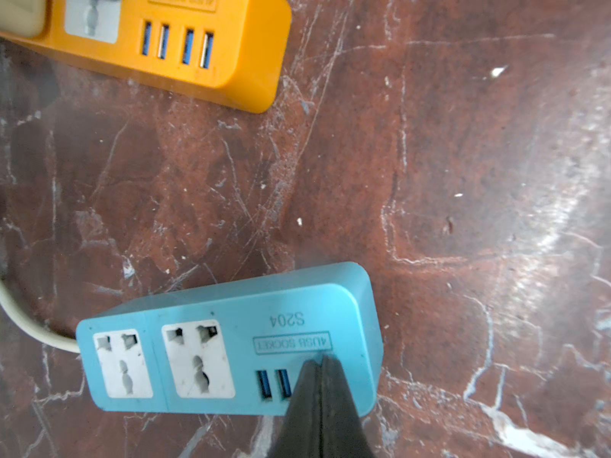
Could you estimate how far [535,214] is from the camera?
0.09 metres

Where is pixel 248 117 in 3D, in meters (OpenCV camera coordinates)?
(-0.029, -0.053, 0.132)

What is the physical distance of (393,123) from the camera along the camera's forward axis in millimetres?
107

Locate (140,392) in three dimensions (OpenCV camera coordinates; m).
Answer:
(-0.081, 0.076, 0.132)

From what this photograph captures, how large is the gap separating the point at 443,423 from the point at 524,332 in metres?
0.05

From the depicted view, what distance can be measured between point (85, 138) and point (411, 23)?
0.654ft

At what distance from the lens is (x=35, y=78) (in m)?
0.18

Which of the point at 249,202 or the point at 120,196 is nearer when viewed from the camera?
the point at 249,202

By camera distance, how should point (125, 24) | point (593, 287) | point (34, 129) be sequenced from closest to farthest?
point (593, 287), point (125, 24), point (34, 129)

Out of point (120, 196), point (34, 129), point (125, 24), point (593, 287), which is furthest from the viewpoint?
point (34, 129)

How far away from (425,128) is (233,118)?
93 mm

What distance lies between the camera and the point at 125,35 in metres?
0.11

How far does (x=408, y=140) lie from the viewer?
0.11m

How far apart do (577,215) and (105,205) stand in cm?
24.5

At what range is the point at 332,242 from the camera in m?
0.12

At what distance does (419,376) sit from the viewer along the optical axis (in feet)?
0.38

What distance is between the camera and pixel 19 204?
0.21m

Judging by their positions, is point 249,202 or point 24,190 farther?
point 24,190

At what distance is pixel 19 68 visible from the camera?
0.19 m

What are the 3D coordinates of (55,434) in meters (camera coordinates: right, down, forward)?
(-0.205, 0.158, 0.225)

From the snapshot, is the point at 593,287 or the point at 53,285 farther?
the point at 53,285

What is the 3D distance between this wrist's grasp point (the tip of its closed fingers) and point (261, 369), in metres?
0.03

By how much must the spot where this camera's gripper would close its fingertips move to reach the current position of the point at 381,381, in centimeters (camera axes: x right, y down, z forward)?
(3.0, 1.8, 2.6)

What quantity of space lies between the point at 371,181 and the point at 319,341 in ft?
0.22

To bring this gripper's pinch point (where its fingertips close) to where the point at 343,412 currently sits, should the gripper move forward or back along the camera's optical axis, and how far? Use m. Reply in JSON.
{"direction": "back", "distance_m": 0.027}

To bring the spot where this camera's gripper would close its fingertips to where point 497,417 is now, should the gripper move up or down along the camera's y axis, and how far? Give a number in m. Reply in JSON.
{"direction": "down", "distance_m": 0.025}

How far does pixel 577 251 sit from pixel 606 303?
21 millimetres
